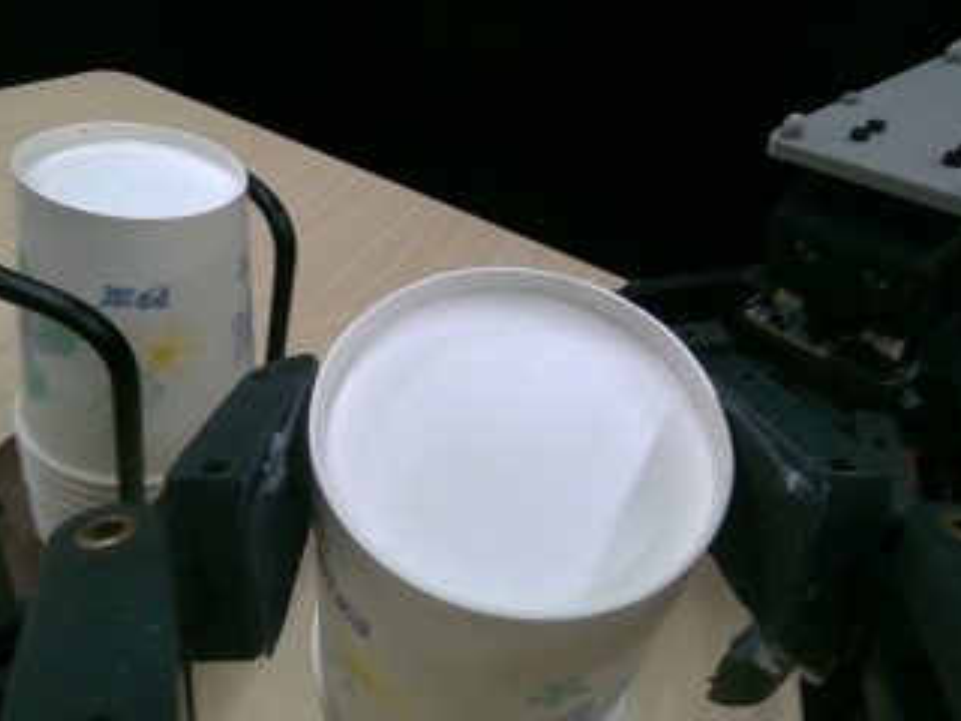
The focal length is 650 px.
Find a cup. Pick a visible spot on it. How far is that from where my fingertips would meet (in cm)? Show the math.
Where the fingertips would meet: pixel (491, 404), depth: about 11.4 cm
Cup: pixel (521, 485), depth: about 7.9 cm
Forward = object depth - fingertip depth = 7.9 - 11.4 = -3.5 cm
Right of the fingertips: about 0.1 cm
Down from the fingertips: about 0.8 cm
Total distance = sqrt(forward^2 + right^2 + down^2) = sqrt((-3.5)^2 + 0.1^2 + 0.8^2) = 3.6 cm
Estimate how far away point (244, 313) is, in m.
0.18
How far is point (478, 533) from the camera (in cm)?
7.5
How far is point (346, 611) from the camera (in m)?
0.08
